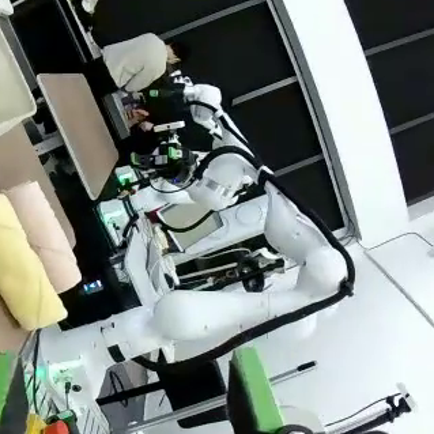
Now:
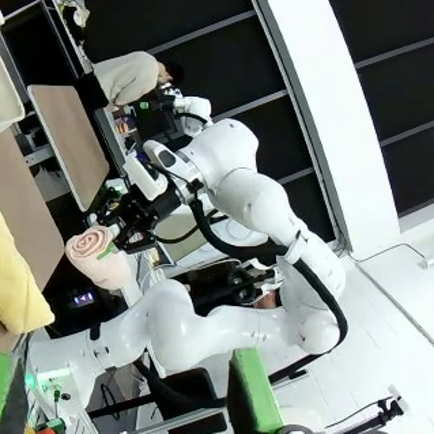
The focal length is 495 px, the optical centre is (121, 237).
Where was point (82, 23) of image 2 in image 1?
[90, 9]
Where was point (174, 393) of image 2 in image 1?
[183, 383]
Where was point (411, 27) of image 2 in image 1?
[421, 15]
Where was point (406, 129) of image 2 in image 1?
[415, 117]
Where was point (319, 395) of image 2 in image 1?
[327, 389]
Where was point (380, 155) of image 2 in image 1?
[389, 143]
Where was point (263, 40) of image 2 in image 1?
[272, 26]
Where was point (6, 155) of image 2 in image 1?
[16, 147]
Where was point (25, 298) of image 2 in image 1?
[37, 294]
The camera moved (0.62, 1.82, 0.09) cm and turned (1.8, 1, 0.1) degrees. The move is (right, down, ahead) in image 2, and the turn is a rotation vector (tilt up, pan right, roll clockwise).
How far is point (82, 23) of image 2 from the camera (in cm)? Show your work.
In image 1: (90, 9)
Lens distortion: too large to triangulate
Depth by eye ≈ 367.8 cm
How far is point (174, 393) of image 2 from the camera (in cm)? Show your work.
In image 1: (183, 383)
Lens distortion: too large to triangulate
Depth by eye ≈ 233.8 cm
